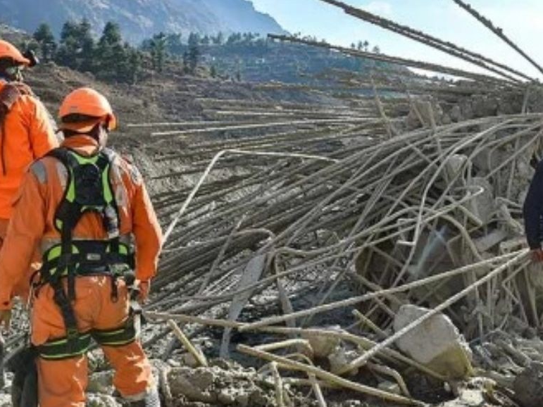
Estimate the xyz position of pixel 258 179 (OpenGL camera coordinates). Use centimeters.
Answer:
(-12, 22, -743)

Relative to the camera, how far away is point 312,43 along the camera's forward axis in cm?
787

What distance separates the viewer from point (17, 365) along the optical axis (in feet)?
10.3

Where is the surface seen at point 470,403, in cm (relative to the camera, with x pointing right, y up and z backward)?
(117, -118, -478)

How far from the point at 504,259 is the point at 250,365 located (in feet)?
7.22

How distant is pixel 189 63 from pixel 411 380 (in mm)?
53669

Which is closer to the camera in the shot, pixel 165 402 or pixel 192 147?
pixel 165 402

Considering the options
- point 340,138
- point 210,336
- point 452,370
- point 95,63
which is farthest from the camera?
point 95,63

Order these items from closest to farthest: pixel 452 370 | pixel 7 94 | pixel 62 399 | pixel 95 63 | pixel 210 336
pixel 62 399
pixel 7 94
pixel 452 370
pixel 210 336
pixel 95 63

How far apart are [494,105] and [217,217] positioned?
3085 mm

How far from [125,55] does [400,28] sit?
34.0m

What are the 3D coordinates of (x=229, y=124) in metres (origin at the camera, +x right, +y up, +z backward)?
(-0.40, 0.76, -7.85)

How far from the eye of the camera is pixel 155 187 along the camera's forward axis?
64.4 feet

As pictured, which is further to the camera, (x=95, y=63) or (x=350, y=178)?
(x=95, y=63)

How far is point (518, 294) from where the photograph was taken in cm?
666

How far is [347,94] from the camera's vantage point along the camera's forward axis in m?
8.89

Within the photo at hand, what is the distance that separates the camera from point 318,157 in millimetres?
7102

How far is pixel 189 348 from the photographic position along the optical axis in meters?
4.72

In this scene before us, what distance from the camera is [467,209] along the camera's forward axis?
645cm

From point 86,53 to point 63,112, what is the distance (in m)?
38.9

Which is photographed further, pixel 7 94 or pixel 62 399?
pixel 7 94

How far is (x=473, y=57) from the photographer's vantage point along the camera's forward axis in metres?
7.70

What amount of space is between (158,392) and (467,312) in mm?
3129
